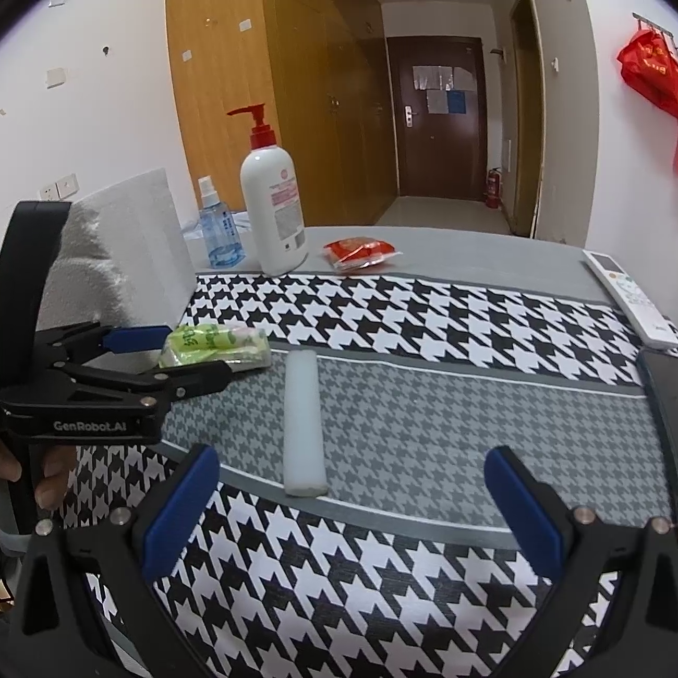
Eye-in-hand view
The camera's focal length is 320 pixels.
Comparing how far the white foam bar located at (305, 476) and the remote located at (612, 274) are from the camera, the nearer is the white foam bar.
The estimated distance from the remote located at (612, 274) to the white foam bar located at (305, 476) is fifteen inches.
